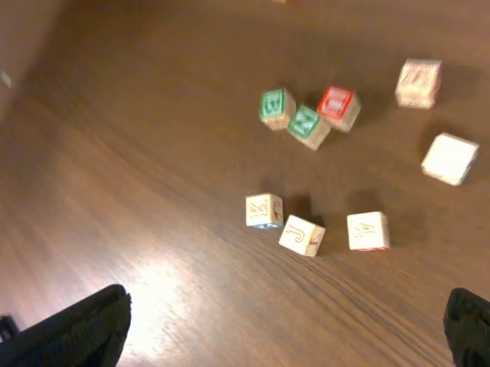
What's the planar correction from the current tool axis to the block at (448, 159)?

Move the gripper 13.2 cm to the right and 2.4 cm down.

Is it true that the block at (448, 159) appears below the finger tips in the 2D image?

No.

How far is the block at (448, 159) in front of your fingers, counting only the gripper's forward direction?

18.4 cm forward.

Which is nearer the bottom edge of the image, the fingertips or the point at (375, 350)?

The point at (375, 350) is nearer the bottom of the image than the fingertips.

